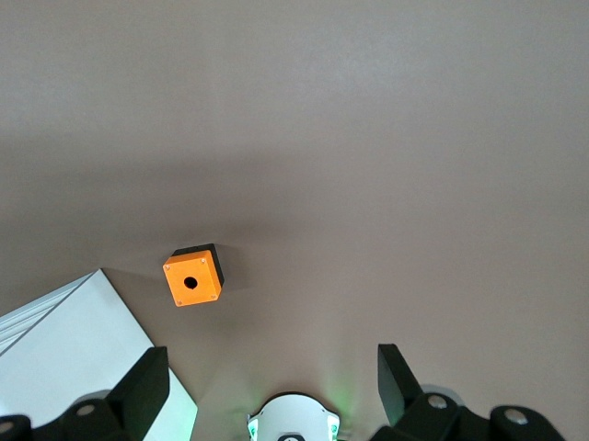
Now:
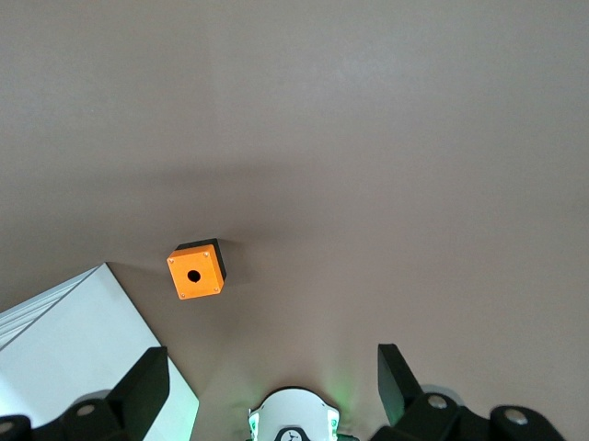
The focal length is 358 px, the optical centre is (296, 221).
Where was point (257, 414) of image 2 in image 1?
[256, 420]
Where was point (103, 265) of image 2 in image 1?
[98, 271]
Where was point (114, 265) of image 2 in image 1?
[109, 271]
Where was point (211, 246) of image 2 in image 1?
[208, 252]
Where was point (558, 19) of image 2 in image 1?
[563, 18]
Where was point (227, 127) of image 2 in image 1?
[224, 130]
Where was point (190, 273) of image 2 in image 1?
[186, 280]
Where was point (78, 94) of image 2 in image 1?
[70, 96]
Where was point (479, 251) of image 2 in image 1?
[482, 254]
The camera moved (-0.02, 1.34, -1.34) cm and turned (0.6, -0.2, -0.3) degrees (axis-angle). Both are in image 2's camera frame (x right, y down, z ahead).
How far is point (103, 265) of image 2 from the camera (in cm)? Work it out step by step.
Match in image 1: (98, 271)
Lens distortion: small
Without the rotation = (98, 271) rotated by (-0.6, 0.2, 0.3) degrees = (99, 274)
Shift in y = 274 - 265 = 9 px, too small to triangulate
Depth: about 63.6 cm
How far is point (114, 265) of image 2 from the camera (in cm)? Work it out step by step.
Match in image 1: (109, 271)
Lens distortion: small
Without the rotation = (109, 271) rotated by (-0.6, 0.2, 0.3) degrees = (110, 274)
Shift in y = 274 - 265 = 9 px, too small to triangulate
Depth: about 64.9 cm
